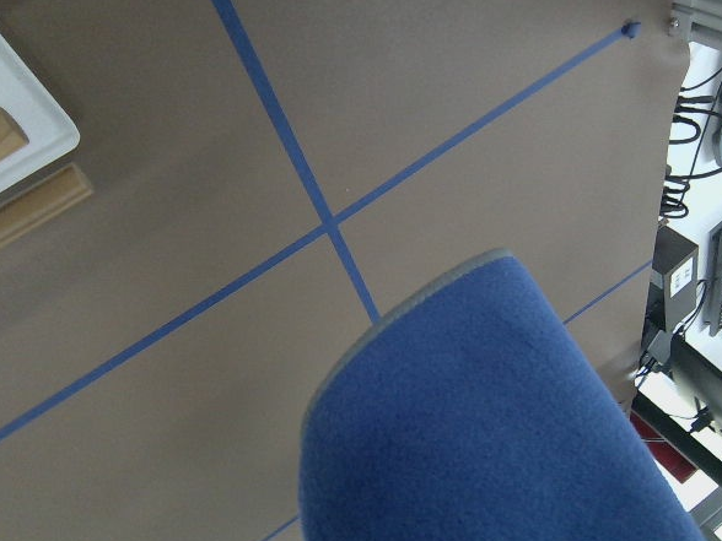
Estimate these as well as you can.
For this photo, is the surface at <243, 328> or the surface at <107, 164> closer to the camera? Format: JSON
Answer:
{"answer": "surface at <107, 164>"}
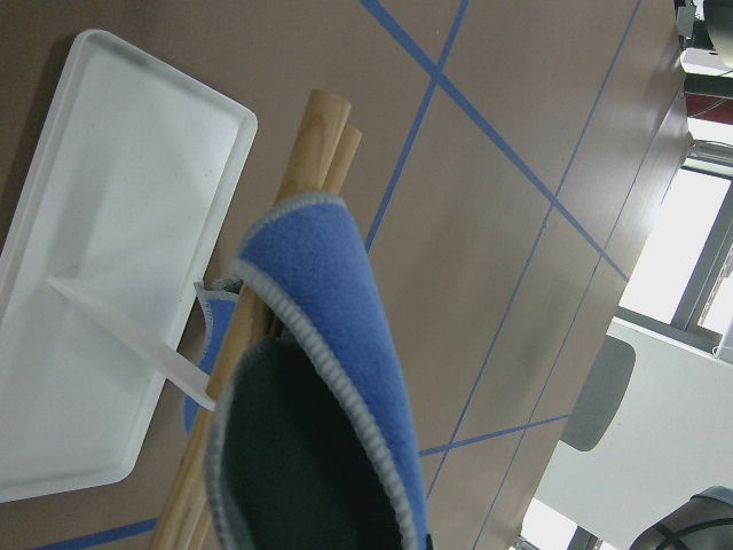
For this photo, is the surface at <485, 469> or the surface at <10, 320> closer to the camera? Format: JSON
Answer:
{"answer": "surface at <10, 320>"}
